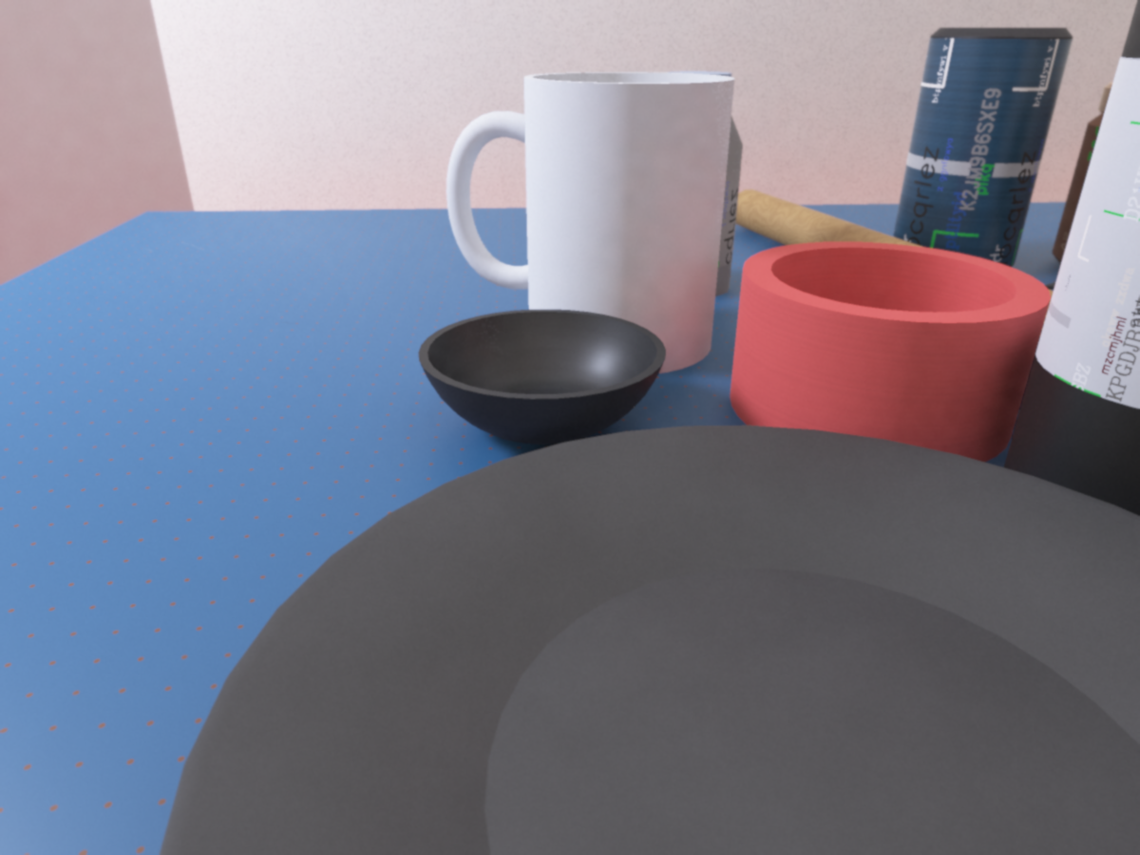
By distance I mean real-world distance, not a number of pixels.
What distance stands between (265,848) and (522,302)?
30.4 cm

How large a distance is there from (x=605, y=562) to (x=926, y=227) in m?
0.336

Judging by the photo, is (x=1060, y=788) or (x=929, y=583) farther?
(x=929, y=583)

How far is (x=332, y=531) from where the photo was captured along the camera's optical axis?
21.2cm

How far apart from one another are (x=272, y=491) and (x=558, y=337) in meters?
0.117

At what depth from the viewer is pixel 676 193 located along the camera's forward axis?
281mm

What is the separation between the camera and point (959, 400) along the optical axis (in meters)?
0.231

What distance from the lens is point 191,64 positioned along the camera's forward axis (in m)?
0.646

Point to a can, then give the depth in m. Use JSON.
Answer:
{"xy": [979, 138], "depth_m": 0.400}

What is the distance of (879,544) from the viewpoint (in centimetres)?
19.3

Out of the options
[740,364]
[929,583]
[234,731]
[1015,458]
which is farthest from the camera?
[740,364]

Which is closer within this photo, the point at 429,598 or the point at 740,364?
the point at 429,598

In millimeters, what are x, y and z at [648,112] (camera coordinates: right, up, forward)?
(26, 106, 266)

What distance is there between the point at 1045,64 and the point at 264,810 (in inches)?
17.67

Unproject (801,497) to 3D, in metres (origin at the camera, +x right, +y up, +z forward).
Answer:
(0.060, -0.018, 0.205)

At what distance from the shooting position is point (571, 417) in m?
0.233

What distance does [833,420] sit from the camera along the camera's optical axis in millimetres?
241

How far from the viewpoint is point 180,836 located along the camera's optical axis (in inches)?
4.31
